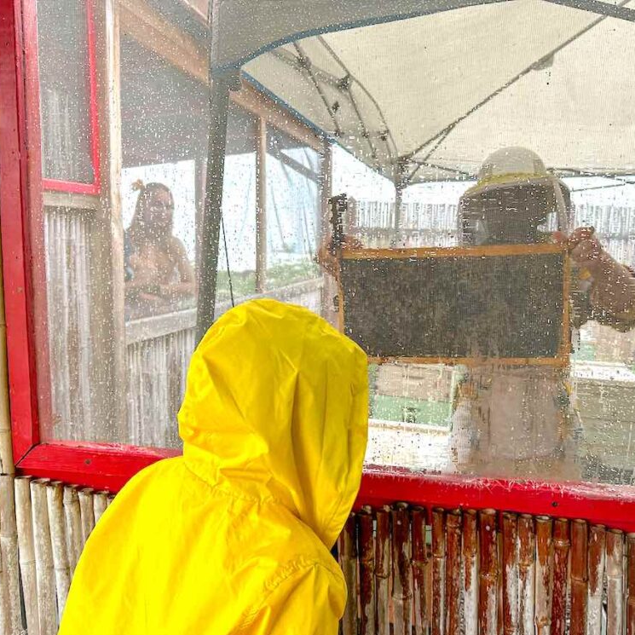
How far into the scene is the stacked hive box at (609, 418), counting from the camera (m)? No need to be exact. -> 3.9
The stacked hive box at (609, 418) from the point at (299, 34), distance (m)? No need to be exact. -> 2.7
What is the depth value of the point at (525, 130) (m)? No need to be exact. -> 3.8
how about the point at (299, 34), is it farther than 9.8 metres from the camera
Return a boolean. -> False
Checking: how far is the point at (389, 273) from my camera right now (m)? No need to be exact. -> 4.1
Compute the depth of the point at (101, 153) in camera coordinates. Give it in m. No need to be exact. -> 4.4
